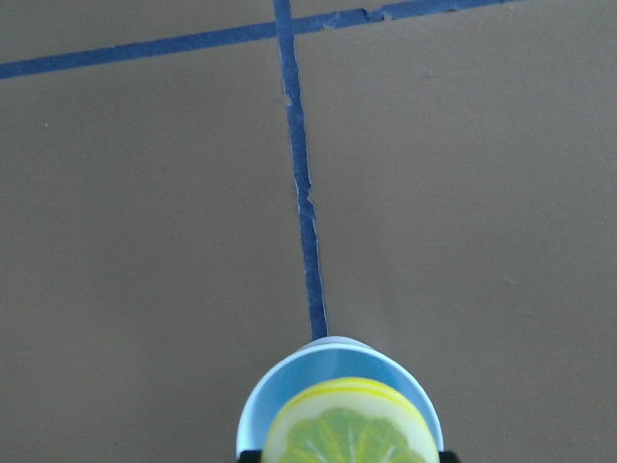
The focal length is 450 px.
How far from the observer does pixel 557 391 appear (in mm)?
244

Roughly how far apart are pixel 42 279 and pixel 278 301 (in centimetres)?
14.2

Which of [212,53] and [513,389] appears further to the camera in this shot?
[212,53]

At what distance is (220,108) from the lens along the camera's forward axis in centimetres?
26.5

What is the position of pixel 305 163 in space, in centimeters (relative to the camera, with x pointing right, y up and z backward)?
(-0.3, 3.9, -26.0)

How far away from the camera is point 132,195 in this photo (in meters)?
0.266

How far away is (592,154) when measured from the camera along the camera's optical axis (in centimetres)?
25.0

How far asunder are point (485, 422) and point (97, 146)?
275 millimetres

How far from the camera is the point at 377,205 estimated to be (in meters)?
0.256

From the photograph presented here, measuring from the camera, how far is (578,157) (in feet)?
0.822

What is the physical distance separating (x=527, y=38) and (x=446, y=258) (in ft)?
0.444

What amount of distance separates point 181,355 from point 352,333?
0.100 m

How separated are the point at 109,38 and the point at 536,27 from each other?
0.254 m

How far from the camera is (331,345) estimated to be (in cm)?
17.1

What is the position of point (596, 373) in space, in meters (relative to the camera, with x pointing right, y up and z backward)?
(0.157, -0.079, -0.243)

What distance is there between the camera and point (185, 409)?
10.10 inches

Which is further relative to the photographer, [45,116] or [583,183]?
[45,116]

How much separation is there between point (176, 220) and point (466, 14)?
0.207 meters

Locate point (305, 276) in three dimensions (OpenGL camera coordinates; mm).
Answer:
(-3, -27, -256)

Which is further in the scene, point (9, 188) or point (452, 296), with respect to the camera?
point (9, 188)

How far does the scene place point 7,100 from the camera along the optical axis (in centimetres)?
27.4
